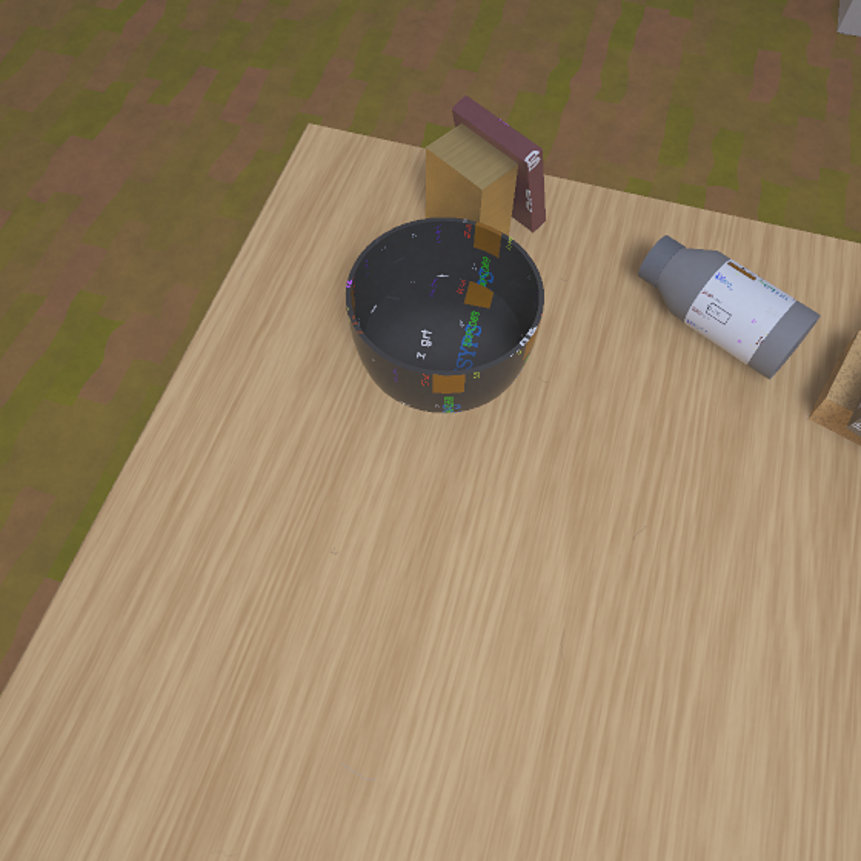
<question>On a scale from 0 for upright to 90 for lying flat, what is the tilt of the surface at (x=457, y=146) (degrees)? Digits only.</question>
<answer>90</answer>
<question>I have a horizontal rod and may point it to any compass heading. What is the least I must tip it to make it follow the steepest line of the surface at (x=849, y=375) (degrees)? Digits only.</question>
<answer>1</answer>
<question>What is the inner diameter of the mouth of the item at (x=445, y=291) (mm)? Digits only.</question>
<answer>107</answer>
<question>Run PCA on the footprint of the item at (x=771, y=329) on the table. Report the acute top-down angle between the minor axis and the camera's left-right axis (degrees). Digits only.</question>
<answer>48</answer>
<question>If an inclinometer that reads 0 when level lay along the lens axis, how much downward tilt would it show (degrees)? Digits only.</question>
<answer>61</answer>
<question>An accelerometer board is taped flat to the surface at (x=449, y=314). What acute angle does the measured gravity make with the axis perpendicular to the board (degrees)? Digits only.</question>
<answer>0</answer>
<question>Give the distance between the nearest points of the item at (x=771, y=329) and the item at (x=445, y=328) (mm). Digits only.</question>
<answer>71</answer>
